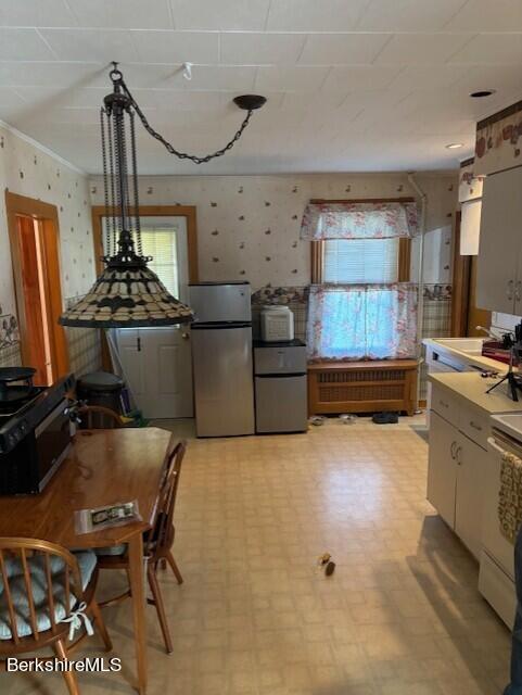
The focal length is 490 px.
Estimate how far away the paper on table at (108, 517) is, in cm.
169.6
